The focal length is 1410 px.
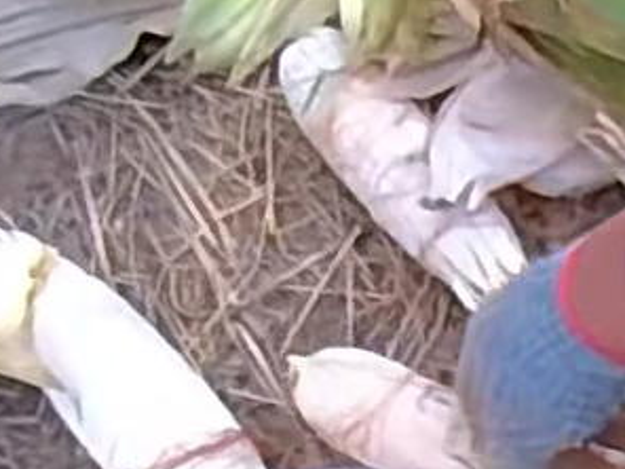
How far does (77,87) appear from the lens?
948mm

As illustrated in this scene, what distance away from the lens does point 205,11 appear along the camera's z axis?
91.1 cm

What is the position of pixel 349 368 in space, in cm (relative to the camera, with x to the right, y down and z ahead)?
(2.0, 7.2, 76.0)

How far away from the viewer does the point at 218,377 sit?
0.801 meters

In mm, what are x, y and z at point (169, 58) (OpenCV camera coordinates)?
(-93, -115, 920)

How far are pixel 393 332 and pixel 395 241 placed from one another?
56 millimetres

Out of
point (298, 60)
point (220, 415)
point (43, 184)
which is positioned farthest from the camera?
point (43, 184)

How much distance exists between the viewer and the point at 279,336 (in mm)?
817

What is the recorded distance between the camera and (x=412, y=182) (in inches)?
31.14

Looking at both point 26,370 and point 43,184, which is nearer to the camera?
point 26,370

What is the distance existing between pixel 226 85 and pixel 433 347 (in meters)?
0.232

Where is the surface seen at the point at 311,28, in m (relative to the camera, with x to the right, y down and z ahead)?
(-0.001, -0.129, 0.880)

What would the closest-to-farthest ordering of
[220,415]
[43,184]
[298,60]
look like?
[220,415]
[298,60]
[43,184]

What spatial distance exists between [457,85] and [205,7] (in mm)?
181

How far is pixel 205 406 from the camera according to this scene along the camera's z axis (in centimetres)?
75.6

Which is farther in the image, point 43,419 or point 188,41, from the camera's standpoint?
point 188,41

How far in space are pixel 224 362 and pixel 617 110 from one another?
266 mm

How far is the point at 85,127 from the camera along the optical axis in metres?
0.928

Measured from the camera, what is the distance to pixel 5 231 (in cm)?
84.7

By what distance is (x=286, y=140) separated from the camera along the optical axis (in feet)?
2.905

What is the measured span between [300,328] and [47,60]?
0.905ft

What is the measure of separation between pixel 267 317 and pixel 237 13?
0.212 meters

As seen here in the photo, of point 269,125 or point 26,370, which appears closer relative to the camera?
point 26,370
